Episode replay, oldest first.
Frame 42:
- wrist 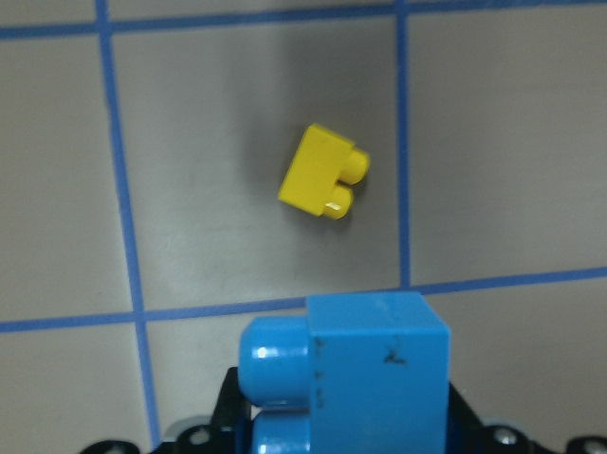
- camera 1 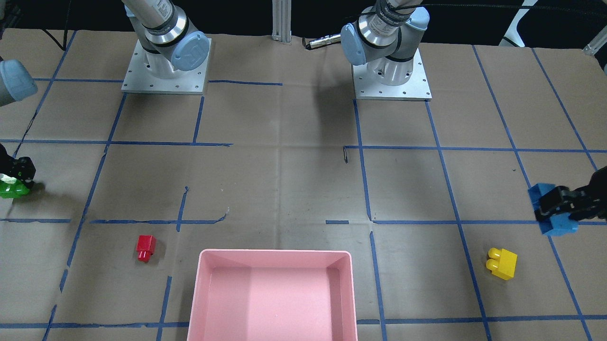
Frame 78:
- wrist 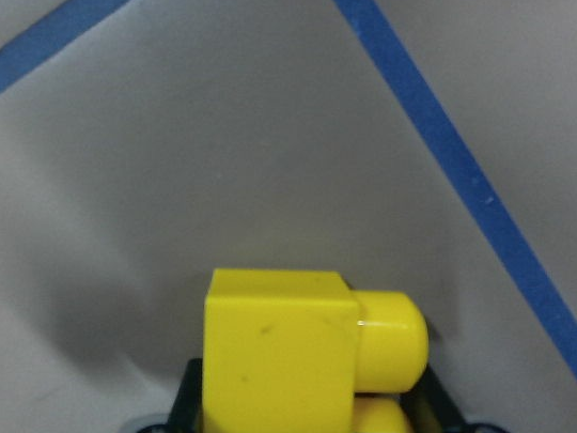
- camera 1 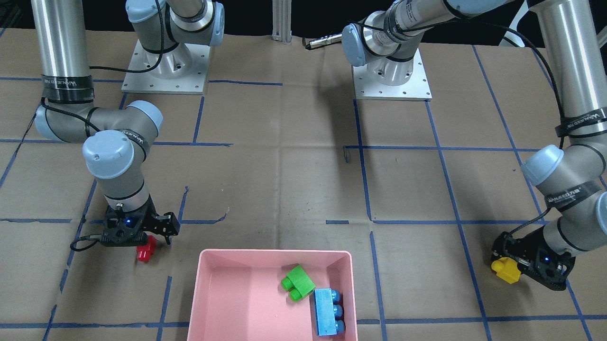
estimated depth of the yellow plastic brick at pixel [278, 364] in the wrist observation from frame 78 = 117 mm.
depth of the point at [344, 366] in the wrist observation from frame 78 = 119 mm.
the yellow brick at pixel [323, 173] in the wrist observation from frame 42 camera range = 346 mm.
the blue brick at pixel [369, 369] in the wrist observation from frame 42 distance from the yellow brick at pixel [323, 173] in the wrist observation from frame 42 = 245 mm.
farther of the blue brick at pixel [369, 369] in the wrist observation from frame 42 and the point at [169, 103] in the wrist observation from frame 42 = The point at [169, 103] in the wrist observation from frame 42.
